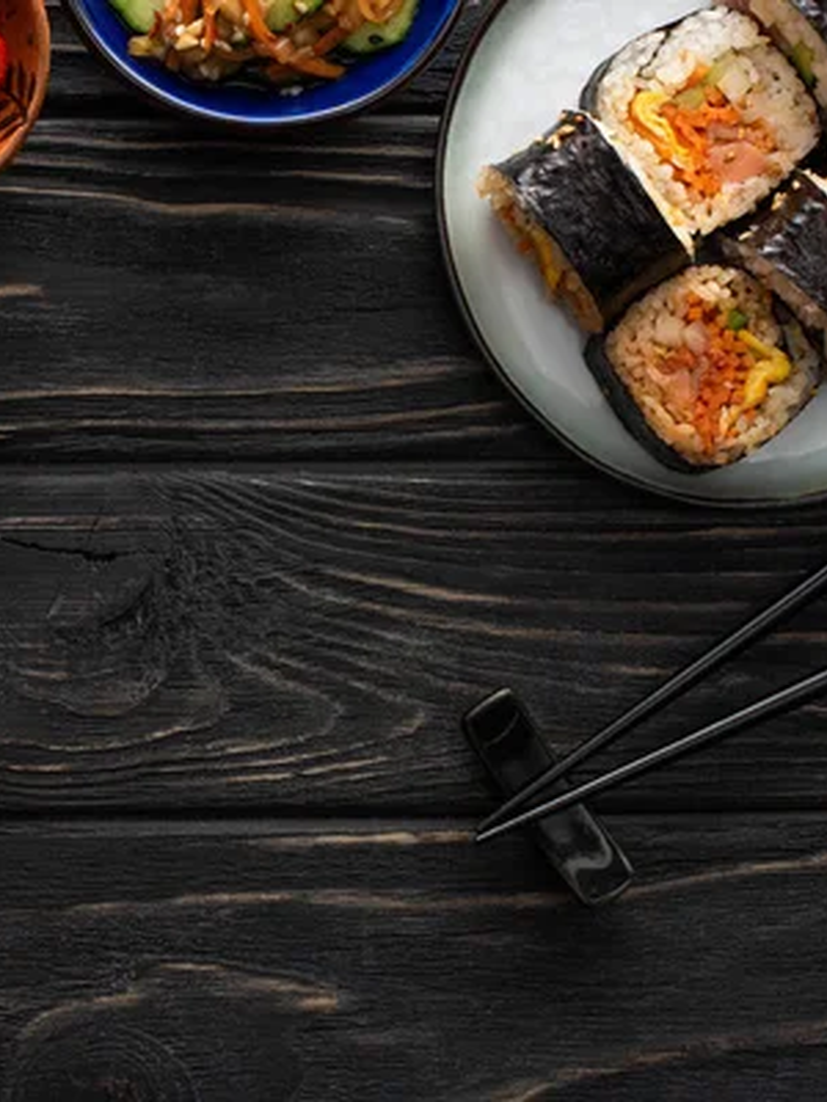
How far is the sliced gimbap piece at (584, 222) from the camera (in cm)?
64.0
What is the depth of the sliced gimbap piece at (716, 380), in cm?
65.1
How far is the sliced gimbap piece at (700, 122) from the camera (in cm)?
65.5
